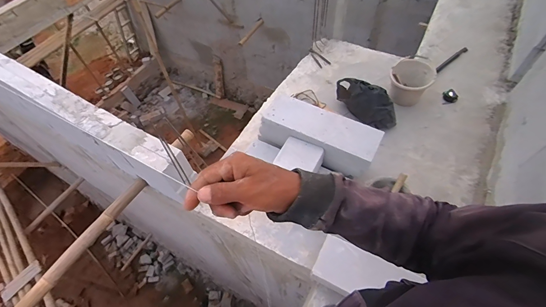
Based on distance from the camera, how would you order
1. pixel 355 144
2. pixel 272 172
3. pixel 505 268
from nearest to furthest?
pixel 505 268 < pixel 272 172 < pixel 355 144

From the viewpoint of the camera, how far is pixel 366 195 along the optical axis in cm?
36.3

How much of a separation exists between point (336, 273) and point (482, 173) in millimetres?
966

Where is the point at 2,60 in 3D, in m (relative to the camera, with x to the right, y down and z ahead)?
(-1.618, -0.557, 1.740)

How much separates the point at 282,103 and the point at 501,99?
1.42m

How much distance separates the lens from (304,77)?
6.830 ft

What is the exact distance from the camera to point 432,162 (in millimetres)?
1617

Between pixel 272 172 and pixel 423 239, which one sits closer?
pixel 272 172

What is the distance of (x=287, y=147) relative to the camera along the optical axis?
1.42 metres

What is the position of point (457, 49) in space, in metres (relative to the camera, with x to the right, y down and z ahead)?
(1.390, -0.782, 2.187)

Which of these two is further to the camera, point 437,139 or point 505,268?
point 437,139

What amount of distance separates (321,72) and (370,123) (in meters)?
0.59

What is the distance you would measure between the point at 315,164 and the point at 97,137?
112.3 centimetres

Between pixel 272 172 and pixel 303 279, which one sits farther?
pixel 303 279

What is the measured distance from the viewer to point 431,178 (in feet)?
5.18

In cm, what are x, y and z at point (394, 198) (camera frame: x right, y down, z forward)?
(15.8, 5.9, 38.0)

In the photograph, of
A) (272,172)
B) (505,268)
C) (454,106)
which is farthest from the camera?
(454,106)

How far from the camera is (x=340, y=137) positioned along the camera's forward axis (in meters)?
1.38

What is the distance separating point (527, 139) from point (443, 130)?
0.47 m

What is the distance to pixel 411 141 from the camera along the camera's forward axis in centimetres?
169.2

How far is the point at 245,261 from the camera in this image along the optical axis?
209.6 cm

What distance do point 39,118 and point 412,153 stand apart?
243.9 cm

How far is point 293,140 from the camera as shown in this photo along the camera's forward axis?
4.723 ft
